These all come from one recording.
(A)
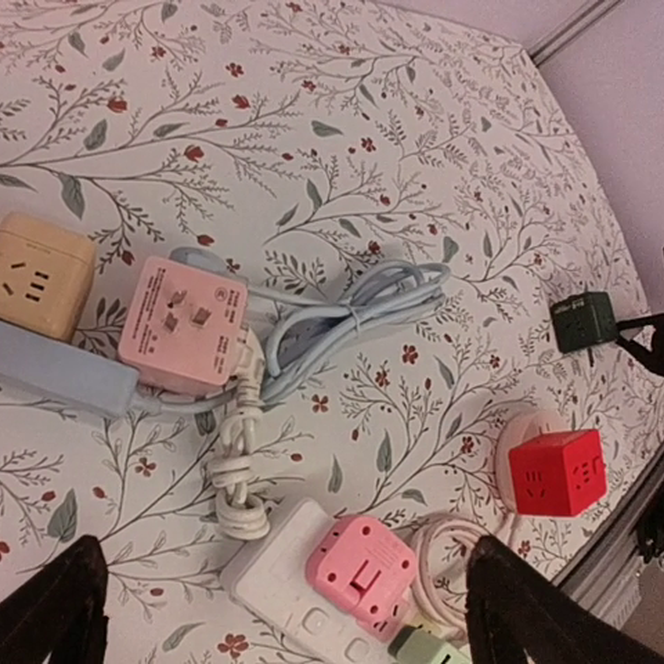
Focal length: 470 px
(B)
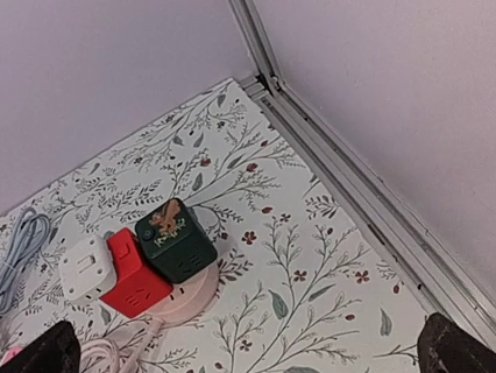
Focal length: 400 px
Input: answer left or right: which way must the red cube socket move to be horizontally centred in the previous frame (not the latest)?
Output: Left.
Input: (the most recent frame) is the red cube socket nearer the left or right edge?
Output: Left.
